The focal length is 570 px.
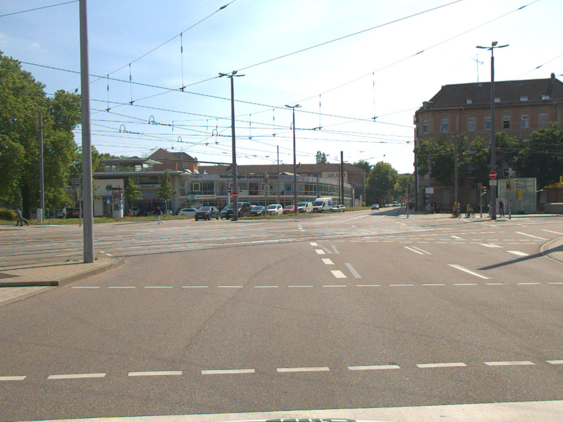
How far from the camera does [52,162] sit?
232ft

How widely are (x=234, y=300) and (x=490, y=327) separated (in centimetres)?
417

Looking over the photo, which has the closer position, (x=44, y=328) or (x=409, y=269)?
(x=44, y=328)

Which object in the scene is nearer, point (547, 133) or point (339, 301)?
point (339, 301)

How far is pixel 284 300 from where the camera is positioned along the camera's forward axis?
942 cm

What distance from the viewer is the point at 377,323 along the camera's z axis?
767cm

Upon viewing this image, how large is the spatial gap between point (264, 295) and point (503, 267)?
7754mm

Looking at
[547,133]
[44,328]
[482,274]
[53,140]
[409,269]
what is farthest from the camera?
[547,133]

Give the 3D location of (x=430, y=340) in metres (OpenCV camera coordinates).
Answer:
(1.74, 1.45, 6.68)

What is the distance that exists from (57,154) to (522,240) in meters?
61.0

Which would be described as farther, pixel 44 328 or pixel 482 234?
pixel 482 234

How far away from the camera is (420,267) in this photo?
14855 millimetres

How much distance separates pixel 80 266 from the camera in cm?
1344

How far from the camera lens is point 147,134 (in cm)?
3084

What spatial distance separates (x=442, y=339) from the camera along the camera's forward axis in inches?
263

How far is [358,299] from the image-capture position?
32.0 feet

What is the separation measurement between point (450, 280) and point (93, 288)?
7.37m

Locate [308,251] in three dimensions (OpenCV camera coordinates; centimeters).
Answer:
(92, 130, 1926)

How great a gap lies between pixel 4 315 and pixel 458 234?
23.7 m

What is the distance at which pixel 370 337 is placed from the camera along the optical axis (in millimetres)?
6877

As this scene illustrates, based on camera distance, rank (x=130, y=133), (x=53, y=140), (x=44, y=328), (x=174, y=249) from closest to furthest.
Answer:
1. (x=44, y=328)
2. (x=174, y=249)
3. (x=130, y=133)
4. (x=53, y=140)

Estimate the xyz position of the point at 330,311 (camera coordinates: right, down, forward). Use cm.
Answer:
(73, 142, 844)

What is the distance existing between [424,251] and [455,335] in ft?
42.0
